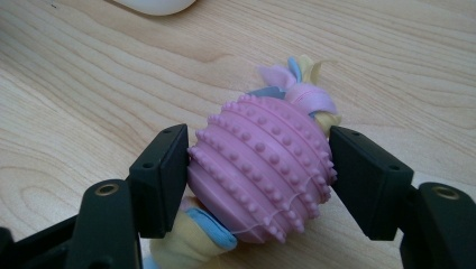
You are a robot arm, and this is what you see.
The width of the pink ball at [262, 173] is 4.8 centimeters.
